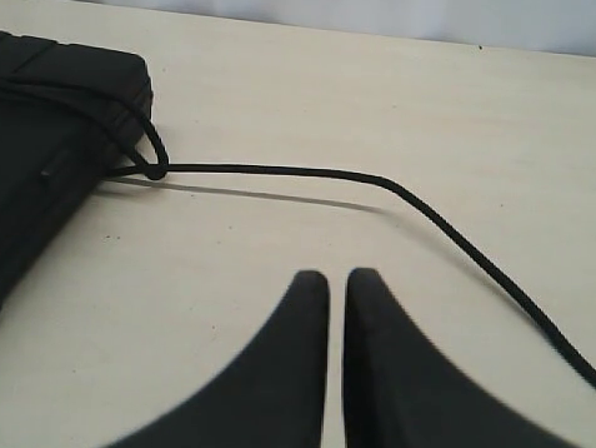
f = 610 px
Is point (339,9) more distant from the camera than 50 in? no
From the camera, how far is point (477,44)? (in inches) 26.9 in
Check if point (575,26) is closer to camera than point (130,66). no
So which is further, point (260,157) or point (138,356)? point (260,157)
